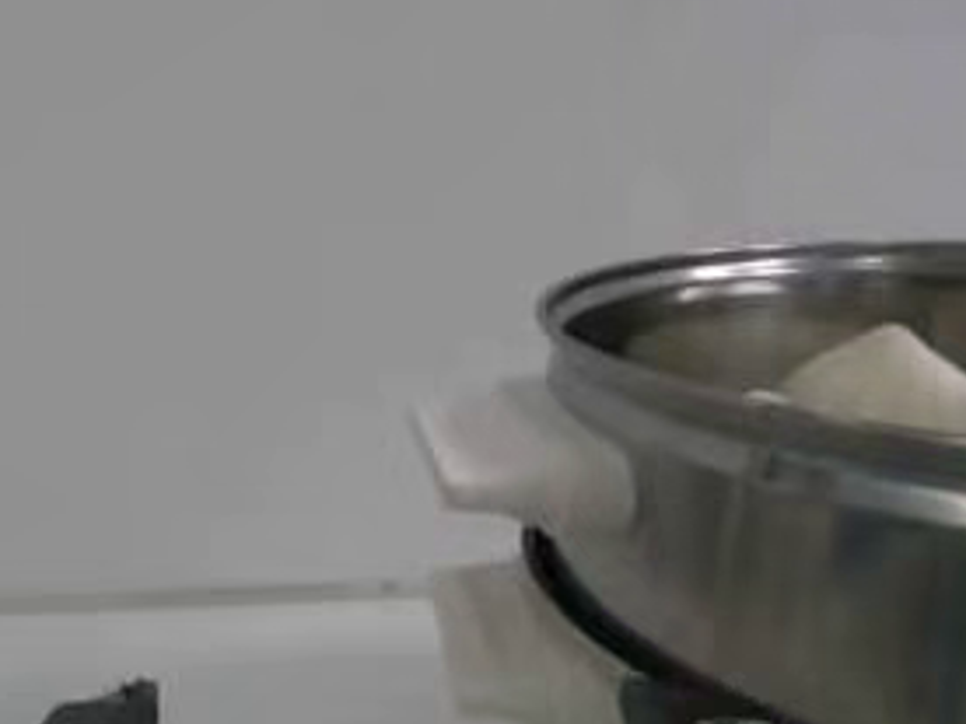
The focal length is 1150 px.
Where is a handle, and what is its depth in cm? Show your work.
Location: (526, 466)
Edge pixels: (428, 456), (624, 456)
Apparent size = 624 − 428 = 196 px
Physical size ≈ 5.0 cm
Depth = focal length × physical size ÷ apparent size = 1150 × 5.0 ÷ 196 = 29.3 cm
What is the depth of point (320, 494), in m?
0.66
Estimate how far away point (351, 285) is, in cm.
62.4
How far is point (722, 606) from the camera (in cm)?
25.2
